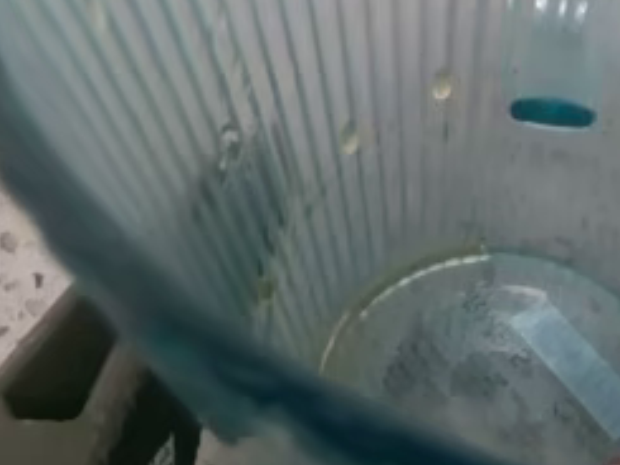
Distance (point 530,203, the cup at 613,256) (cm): 2
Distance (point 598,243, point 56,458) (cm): 11
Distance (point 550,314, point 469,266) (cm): 2
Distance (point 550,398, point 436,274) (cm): 3
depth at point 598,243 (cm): 15
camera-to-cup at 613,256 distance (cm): 15
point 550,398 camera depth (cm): 14
